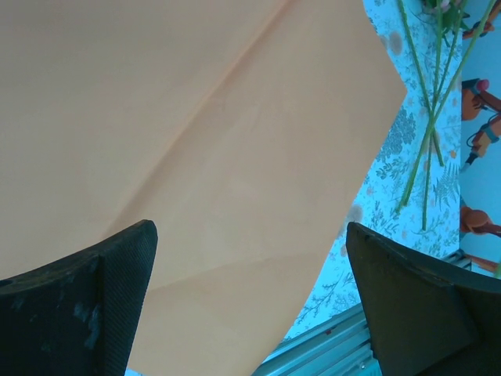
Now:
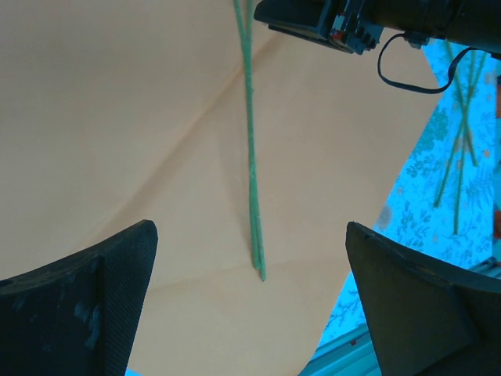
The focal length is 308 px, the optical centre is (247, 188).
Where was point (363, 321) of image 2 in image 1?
[337, 313]
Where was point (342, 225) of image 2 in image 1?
[315, 225]
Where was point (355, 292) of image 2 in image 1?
[328, 286]
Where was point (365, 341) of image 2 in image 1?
[339, 330]
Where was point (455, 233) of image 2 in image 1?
[423, 229]
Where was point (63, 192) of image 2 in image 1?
[55, 204]
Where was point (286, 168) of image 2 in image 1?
[261, 175]
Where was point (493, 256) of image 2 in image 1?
[461, 249]
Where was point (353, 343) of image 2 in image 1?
[328, 333]
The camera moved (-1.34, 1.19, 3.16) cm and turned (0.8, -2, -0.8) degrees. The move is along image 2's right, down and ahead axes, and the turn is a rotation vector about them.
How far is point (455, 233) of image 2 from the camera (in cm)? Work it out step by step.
Match in image 1: (423, 229)
Lens distortion: small
Without the rotation = (423, 229) rotated by (-0.8, 2, 0.8) degrees = (437, 237)
Parallax in x = 437 - 455 = -18 px
Pixels from centre = 437 - 247 = 190 px
Depth = (focal length * move right - pixels from centre * move ahead) / parallax = (308 * (-1.34) - 190 * 3.16) / (-18) = (-412.72 - 600.4) / (-18) = -1013.12 / (-18) = 56.3 cm
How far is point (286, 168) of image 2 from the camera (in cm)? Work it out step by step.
Match in image 1: (261, 175)
Lens distortion: small
Without the rotation = (261, 175) rotated by (-0.8, 2, 0.8) degrees = (272, 180)
Parallax in x = 272 - 286 = -14 px
Pixels from centre = 272 - 247 = 25 px
Depth = (focal length * move right - pixels from centre * move ahead) / parallax = (308 * (-1.34) - 25 * 3.16) / (-14) = (-412.72 - 79) / (-14) = -491.72 / (-14) = 35.1 cm
